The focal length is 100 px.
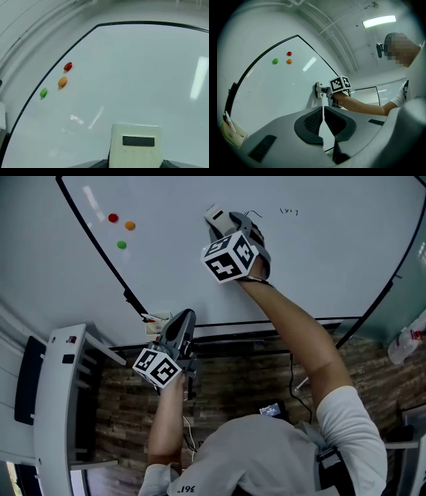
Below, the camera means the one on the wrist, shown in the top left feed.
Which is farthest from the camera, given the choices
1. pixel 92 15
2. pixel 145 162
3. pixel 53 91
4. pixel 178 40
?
pixel 92 15

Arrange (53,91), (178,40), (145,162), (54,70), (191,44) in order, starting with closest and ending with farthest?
(145,162) < (191,44) < (178,40) < (53,91) < (54,70)

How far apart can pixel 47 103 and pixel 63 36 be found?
1713 millimetres

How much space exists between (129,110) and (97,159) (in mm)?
85

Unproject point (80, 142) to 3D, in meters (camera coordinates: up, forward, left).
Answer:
(-0.090, 0.156, 0.043)

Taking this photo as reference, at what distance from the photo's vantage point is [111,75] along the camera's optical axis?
21.3 cm

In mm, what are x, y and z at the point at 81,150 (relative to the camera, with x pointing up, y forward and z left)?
(-98, 146, 40)

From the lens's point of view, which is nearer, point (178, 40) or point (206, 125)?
point (206, 125)

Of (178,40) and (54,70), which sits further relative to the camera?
(54,70)

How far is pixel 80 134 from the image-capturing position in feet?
0.54

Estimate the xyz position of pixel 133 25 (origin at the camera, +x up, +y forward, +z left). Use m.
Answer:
(0.189, 0.317, -0.082)

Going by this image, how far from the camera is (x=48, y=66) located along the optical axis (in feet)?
4.15

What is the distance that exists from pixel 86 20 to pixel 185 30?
1995mm

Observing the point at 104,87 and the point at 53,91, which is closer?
the point at 104,87

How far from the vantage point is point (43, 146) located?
0.20 metres

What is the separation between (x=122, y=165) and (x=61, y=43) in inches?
70.86

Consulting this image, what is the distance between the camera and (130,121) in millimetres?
135

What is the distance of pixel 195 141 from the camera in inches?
3.00

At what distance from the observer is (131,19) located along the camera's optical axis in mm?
1180

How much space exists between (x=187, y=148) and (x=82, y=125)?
0.529 ft

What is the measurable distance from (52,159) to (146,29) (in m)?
0.37

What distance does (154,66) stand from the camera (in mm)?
175

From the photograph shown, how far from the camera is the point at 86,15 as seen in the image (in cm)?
182.2
